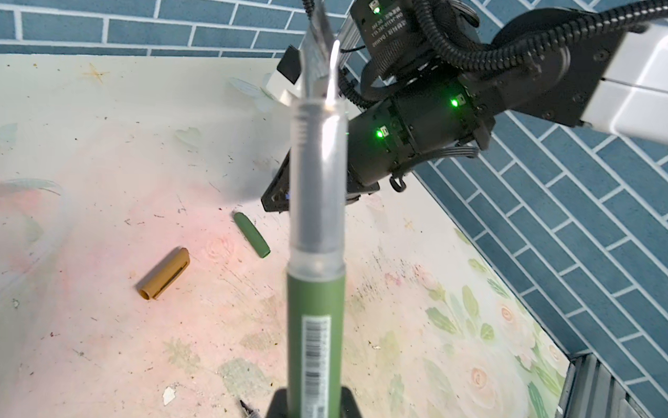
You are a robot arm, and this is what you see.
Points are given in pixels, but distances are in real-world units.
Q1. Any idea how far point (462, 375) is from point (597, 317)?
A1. around 0.330m

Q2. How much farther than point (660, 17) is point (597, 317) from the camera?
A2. around 0.444m

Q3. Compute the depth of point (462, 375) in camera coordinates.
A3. around 0.469m

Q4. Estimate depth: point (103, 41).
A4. around 0.440m

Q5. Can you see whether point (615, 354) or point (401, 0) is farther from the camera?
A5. point (615, 354)

